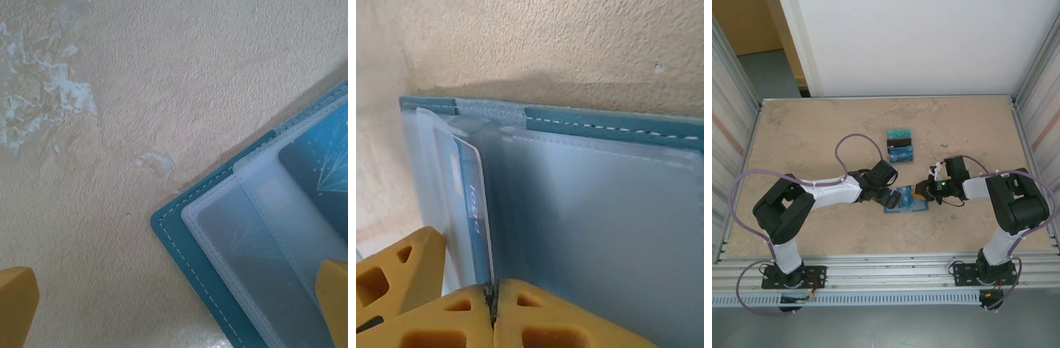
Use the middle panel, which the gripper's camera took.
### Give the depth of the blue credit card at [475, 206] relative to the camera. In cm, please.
about 12.2 cm

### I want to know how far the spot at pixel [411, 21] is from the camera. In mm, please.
about 143 mm

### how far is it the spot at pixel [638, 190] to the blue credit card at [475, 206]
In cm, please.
about 5.8 cm

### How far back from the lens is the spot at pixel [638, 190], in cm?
about 7.6 cm

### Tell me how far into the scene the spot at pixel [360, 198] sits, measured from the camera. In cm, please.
about 39.3 cm

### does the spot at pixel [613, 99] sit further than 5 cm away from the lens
yes

